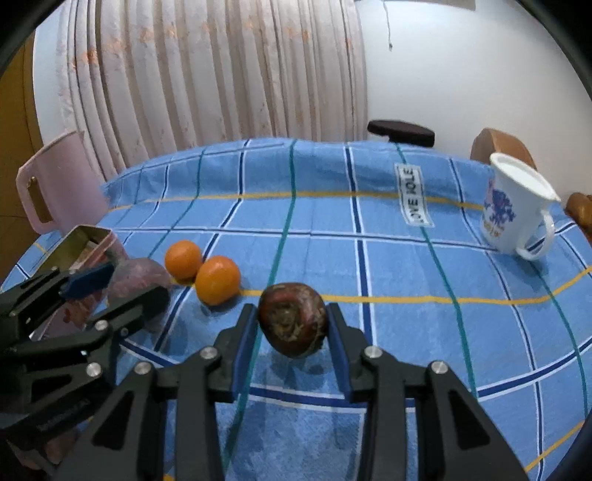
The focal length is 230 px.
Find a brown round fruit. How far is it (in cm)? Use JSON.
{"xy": [292, 313], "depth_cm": 10.7}
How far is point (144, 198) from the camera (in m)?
0.356
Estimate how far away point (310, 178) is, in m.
0.286
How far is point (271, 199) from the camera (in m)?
0.296
